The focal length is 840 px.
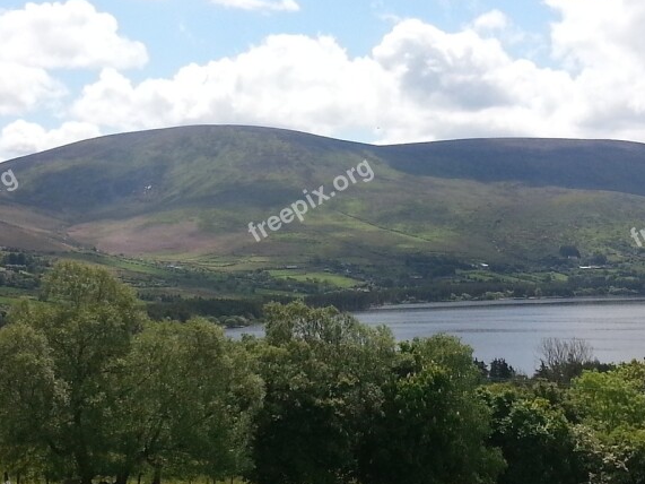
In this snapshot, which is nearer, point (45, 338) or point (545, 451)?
point (45, 338)

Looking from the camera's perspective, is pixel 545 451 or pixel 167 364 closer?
pixel 167 364

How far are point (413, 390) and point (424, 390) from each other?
2.18 ft

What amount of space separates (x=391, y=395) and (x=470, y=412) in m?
5.03

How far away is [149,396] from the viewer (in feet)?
146

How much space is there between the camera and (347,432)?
48.7 metres

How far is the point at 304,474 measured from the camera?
47.1m

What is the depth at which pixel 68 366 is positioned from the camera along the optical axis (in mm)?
43762

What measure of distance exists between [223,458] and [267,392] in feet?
21.3

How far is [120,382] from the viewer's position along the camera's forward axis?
44924mm

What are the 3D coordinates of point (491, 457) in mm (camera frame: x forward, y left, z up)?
(51201, -10438, -13266)

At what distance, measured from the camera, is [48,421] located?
41613 millimetres

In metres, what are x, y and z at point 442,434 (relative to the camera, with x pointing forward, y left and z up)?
(50.12, -7.21, -11.61)

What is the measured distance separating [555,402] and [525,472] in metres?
19.6

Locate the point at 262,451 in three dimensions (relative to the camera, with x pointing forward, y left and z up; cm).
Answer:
(4787, 342, -1200)

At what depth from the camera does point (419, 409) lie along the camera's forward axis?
50.5 meters

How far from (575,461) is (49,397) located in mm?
32987

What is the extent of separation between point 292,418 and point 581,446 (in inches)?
773

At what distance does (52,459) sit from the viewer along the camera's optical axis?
1663 inches

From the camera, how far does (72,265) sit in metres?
45.9

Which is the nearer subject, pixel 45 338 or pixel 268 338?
pixel 45 338
